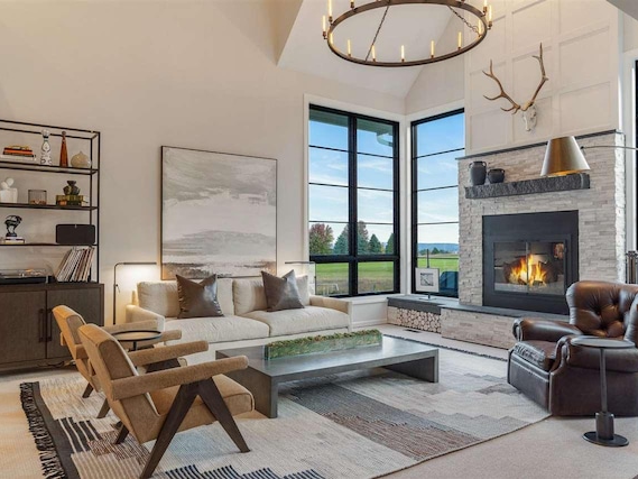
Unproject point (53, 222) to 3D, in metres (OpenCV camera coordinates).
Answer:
(-2.72, -0.17, 5.12)

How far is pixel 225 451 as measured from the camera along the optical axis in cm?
297

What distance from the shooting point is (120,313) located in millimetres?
5508

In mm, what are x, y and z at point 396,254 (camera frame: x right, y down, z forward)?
(1256, 237, 8089)

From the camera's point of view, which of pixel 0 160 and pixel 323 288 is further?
pixel 323 288

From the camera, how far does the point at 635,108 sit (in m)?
5.44

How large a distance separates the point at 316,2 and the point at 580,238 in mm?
4257

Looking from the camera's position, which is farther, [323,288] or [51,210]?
[323,288]

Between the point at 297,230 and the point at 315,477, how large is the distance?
445 cm

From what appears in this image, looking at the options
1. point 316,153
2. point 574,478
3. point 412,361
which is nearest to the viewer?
point 574,478

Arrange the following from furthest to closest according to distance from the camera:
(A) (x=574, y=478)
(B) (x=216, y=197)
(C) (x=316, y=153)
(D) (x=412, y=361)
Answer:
(C) (x=316, y=153), (B) (x=216, y=197), (D) (x=412, y=361), (A) (x=574, y=478)

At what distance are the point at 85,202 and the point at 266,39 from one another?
3168 millimetres

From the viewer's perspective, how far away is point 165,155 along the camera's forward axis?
5756mm

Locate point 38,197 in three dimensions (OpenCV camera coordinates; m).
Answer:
(-2.72, -0.40, 4.85)

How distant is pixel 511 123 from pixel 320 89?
264 cm

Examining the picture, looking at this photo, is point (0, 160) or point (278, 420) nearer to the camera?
point (278, 420)

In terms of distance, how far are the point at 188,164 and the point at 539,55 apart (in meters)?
4.39

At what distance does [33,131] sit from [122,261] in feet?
5.17

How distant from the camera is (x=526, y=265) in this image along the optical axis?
245 inches

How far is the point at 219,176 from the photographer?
6164 millimetres

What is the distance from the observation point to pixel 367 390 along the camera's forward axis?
4190 millimetres

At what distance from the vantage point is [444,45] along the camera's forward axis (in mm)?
7396

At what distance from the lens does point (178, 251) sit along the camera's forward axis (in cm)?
585
